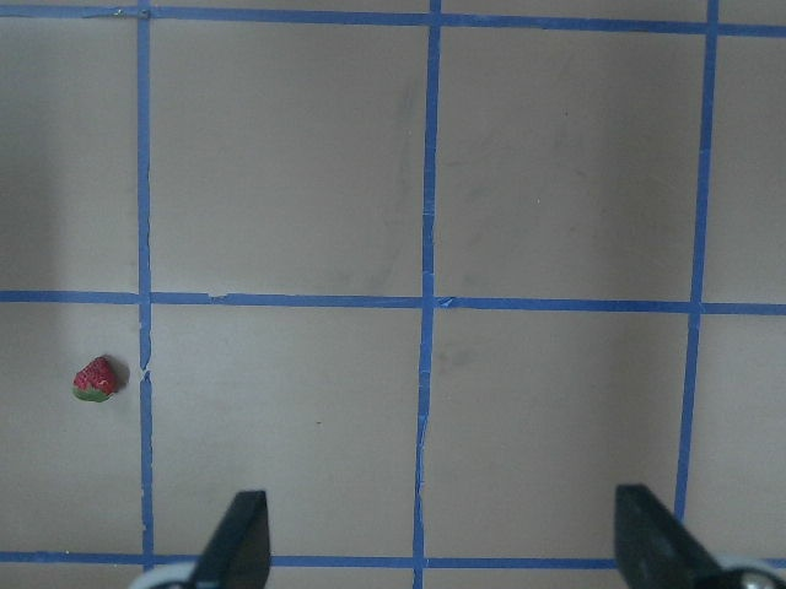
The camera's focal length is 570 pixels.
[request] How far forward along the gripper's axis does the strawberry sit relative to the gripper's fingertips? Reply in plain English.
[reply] Along the gripper's pointing direction, the strawberry lies ahead of the fingertips by 305 millimeters.
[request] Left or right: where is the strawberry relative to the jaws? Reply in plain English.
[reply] Compared with the jaws, the strawberry is off to the left.
